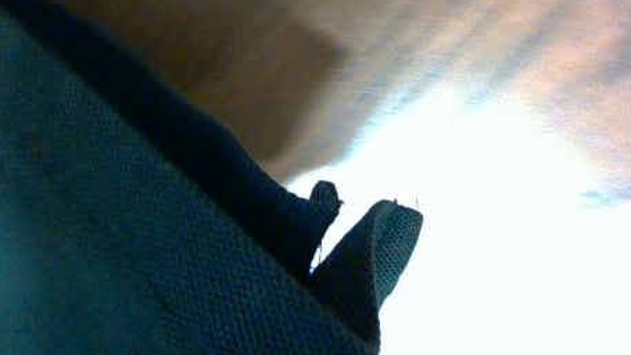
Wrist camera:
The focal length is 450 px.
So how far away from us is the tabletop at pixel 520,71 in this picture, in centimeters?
12.6cm
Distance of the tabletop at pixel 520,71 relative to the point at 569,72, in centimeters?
1.3cm
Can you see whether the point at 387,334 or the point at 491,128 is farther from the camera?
the point at 387,334
